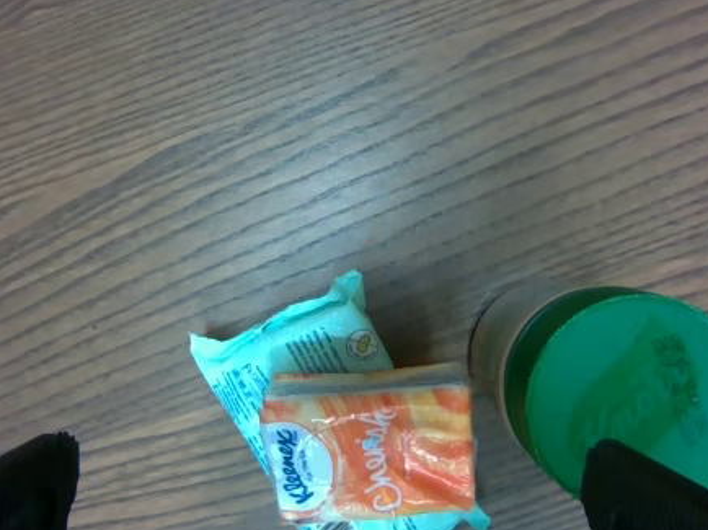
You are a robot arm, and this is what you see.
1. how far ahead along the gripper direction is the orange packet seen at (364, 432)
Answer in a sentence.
Depth-wise, along the approach, the orange packet seen at (364, 432) lies in front of the fingers by 2.9 inches.
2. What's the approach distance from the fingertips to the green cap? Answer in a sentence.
Looking down the gripper's axis, the fingertips are behind the green cap by 2.2 inches.
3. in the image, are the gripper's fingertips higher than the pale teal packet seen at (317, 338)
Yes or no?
No.
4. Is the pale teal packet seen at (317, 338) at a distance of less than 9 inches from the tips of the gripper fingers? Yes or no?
yes
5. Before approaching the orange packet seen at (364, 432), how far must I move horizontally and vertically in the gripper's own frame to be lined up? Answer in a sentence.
Move the gripper 0.4 inches to the right and 2.3 inches down.
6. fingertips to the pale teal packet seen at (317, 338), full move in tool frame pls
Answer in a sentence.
You'd move 0.3 inches to the left, 1.6 inches down and 4.2 inches forward.
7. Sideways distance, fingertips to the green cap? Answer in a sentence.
In the left-right direction, the green cap is displaced from the claw by 3.5 inches to the right.
